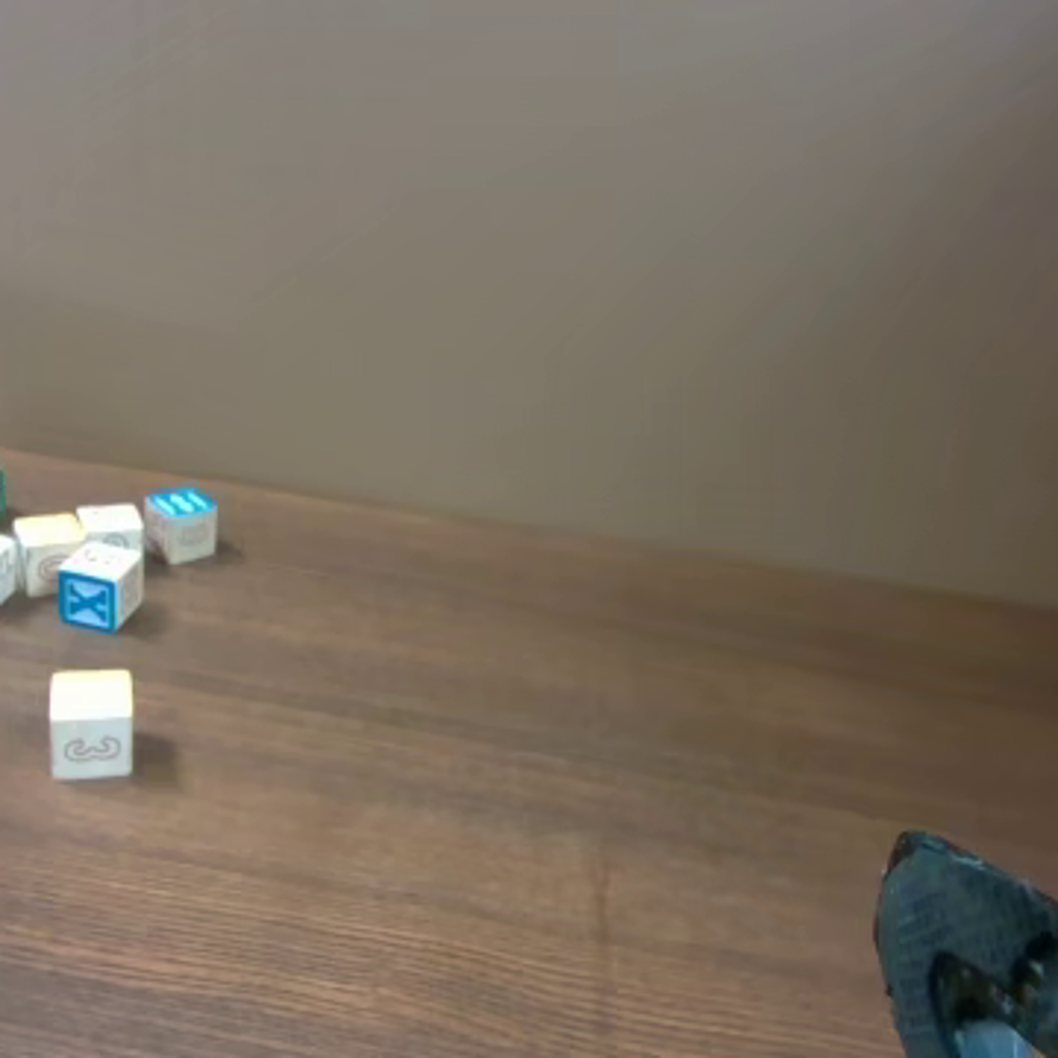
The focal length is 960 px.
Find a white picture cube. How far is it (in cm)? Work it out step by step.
Position in the image: (92, 695)
Edges: (91, 671), (91, 777)
Span in pixels = 777 - 671 = 106 px
Physical span: about 4.0 cm
Distance = focal length * physical span / span in pixels = 960 * 4.0 / 106 = 36.2 cm
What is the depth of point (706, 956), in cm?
33.3
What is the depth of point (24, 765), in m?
0.370
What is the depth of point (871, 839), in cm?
40.2
